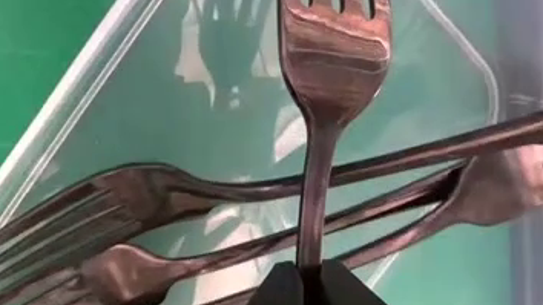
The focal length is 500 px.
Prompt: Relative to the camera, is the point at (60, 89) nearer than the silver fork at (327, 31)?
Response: Nope.

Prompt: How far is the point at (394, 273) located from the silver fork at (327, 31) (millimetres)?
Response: 114 mm.

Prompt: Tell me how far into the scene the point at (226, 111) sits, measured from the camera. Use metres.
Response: 0.147 m.

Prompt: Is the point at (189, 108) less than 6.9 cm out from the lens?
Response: Nope.

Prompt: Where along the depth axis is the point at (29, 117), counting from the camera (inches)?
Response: 5.1 in.

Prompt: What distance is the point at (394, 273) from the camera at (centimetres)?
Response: 18.0 cm.

